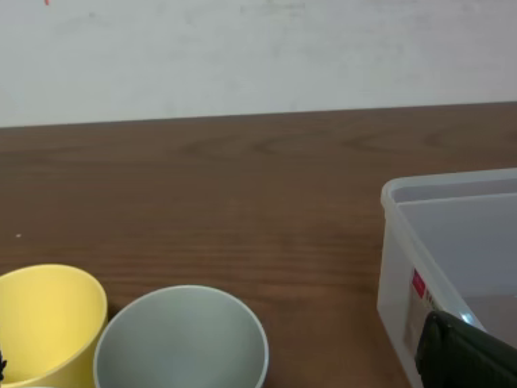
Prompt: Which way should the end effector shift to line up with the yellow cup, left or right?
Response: Left, I think.

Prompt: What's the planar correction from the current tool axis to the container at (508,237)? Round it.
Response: Go 21cm right and 9cm down.

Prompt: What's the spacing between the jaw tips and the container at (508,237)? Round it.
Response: Around 28cm, I'd say.

